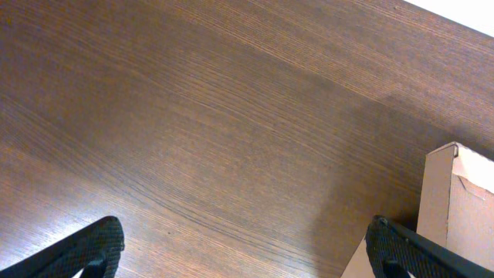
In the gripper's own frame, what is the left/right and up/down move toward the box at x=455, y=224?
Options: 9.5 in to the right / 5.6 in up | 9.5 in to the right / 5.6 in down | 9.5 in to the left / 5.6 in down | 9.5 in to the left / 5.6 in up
9.5 in to the right / 5.6 in down
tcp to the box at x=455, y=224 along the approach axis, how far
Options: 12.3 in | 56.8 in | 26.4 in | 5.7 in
5.7 in
